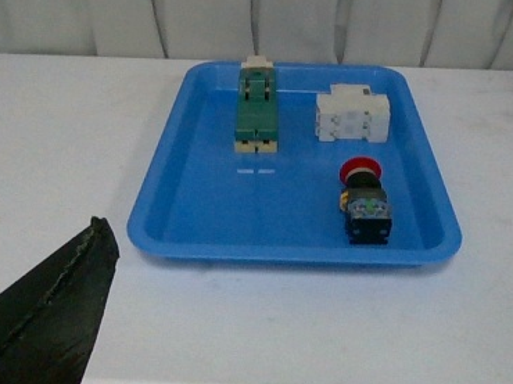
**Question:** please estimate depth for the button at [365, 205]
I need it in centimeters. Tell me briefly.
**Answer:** Estimated at 45.8 cm.

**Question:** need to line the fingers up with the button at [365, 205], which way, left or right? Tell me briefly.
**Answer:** Right, no doubt.

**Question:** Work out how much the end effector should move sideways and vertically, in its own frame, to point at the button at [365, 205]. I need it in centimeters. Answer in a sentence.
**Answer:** It's 6.1 cm to the right and 22.6 cm down.

